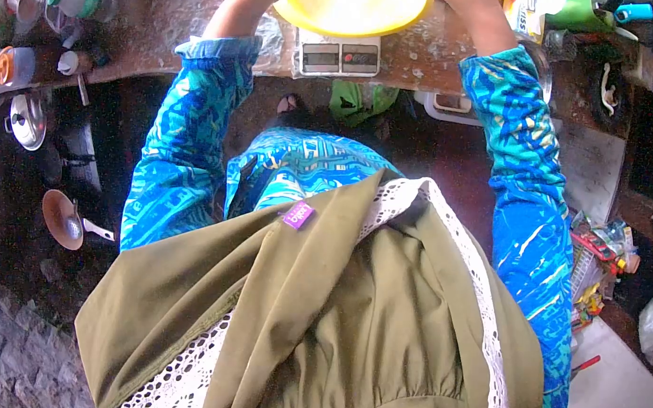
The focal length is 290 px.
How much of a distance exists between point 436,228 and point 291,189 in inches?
5.40

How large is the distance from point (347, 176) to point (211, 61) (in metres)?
0.19

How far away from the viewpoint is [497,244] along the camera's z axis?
276mm

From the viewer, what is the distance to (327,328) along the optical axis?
16.1 centimetres

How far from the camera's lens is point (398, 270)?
0.19 meters

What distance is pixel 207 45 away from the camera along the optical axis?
22.3cm

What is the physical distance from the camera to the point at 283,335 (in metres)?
0.14

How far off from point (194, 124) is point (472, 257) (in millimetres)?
280

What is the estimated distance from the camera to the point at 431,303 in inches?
7.35

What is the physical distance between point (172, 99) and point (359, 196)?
0.21 meters

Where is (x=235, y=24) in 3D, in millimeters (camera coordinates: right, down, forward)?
(-84, -162, 220)

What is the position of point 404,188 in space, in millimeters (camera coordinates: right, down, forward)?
(68, -13, 249)

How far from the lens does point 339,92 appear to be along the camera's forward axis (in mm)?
1004

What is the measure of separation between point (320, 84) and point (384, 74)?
670mm

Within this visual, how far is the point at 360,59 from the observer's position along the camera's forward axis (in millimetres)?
505

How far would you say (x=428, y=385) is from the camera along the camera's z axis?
0.14 meters

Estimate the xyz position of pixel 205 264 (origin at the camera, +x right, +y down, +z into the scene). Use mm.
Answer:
(-79, 41, 178)
